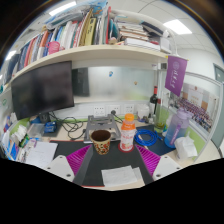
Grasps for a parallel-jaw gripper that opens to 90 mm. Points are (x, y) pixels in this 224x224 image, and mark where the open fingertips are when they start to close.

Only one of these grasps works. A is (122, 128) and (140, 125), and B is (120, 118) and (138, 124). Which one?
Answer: B

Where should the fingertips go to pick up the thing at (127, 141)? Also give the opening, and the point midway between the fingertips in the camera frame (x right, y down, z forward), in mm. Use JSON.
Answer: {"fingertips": [[120, 122], [136, 123]], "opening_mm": 66, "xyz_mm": [67, 47, 358]}

